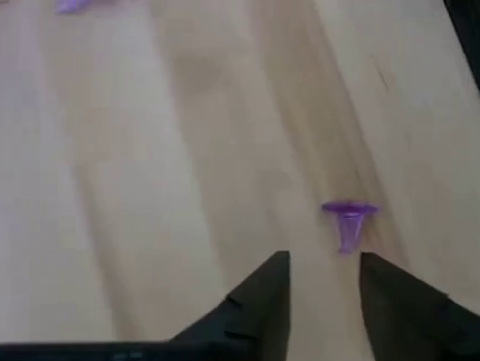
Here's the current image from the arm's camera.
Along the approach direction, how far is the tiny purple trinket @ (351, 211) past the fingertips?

0.051 m

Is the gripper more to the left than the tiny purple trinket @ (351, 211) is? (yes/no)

yes

